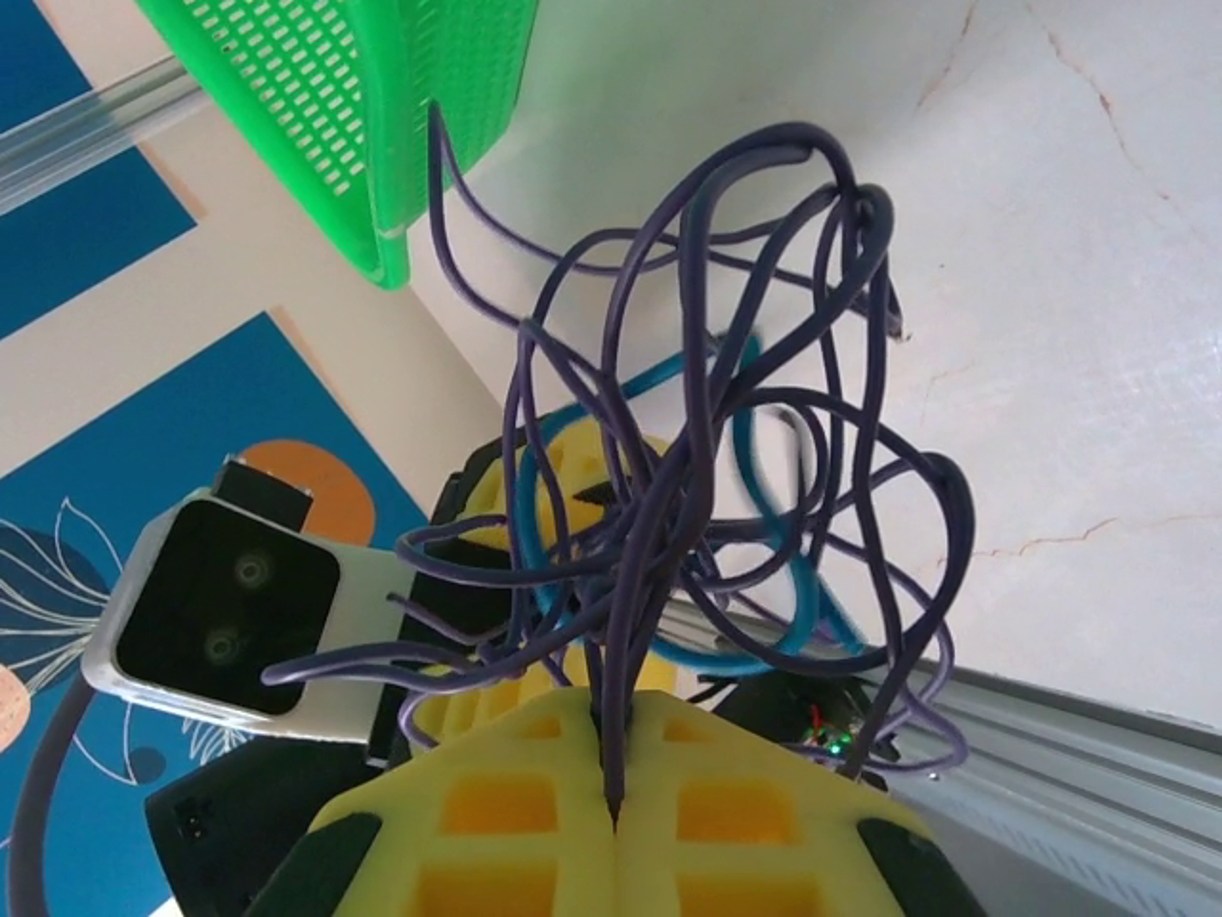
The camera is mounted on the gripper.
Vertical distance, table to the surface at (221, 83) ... 9.6 cm.
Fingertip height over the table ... 15.5 cm.
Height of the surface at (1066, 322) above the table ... 0.0 cm.
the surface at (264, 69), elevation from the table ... 7.5 cm.
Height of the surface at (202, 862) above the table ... 25.7 cm.
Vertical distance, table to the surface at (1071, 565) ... 0.0 cm.
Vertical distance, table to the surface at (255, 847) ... 24.6 cm.
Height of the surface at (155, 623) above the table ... 21.2 cm.
